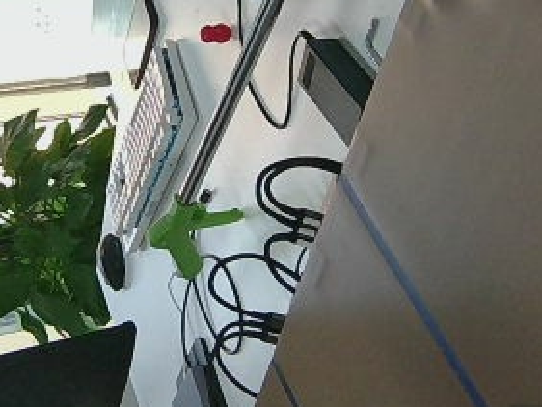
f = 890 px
Compute the depth of the surface at column 458, row 348 in camera coordinates.
=> Somewhere near 577 millimetres.
Is the surface at column 427, row 232 in excess of 400 millimetres from the lens? Reply YES or NO.
=> YES
how far between the surface at column 189, row 66 and the surface at column 458, row 348
=> About 631 millimetres, straight-line.
What's the depth of the surface at column 189, row 66 in this frame?
=> It's about 1111 millimetres away.
